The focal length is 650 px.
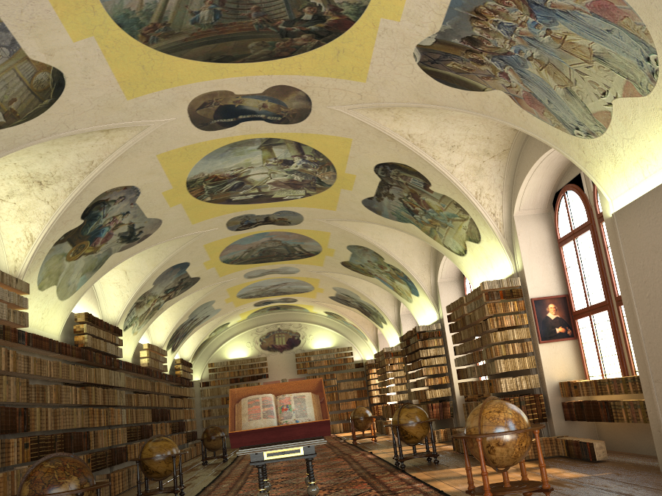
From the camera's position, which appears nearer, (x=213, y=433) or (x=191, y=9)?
(x=191, y=9)

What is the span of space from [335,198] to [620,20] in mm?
11132

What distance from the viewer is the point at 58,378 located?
14.9m

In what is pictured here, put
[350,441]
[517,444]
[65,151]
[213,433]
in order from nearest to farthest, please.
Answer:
[517,444], [65,151], [213,433], [350,441]

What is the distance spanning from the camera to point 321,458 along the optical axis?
20.6 m

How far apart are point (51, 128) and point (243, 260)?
14450mm

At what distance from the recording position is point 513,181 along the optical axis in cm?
1450

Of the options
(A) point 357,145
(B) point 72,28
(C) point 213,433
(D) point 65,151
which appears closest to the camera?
(B) point 72,28

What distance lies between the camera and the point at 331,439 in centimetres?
3049

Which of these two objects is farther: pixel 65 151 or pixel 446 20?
pixel 65 151

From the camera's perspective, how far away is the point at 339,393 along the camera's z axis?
37.8m

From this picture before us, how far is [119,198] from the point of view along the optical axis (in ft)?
49.1

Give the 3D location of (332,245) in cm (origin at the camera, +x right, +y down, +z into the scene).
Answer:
(7, -10, 2337)

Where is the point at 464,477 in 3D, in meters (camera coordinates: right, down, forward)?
(2.48, 4.26, 12.04)

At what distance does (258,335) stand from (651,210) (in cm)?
3185

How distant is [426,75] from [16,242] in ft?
29.8

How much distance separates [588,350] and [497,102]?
235 inches

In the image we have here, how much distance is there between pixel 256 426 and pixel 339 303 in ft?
86.3

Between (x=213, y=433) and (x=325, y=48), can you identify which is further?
(x=213, y=433)

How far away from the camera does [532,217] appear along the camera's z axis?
14735 mm

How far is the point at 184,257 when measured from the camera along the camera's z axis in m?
21.8

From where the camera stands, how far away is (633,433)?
1219cm

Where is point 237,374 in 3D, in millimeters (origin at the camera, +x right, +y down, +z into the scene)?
(-5415, 7315, 37827)
